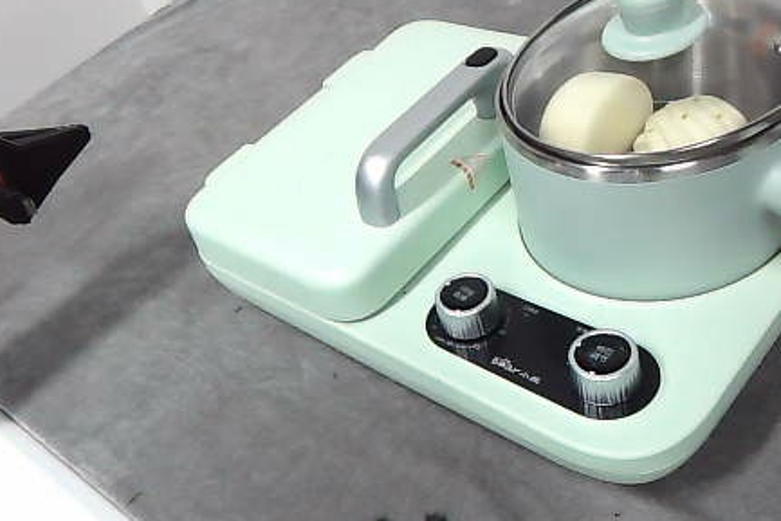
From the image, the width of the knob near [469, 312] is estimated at 32 millimeters.
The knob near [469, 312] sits 427 millimeters from the camera.
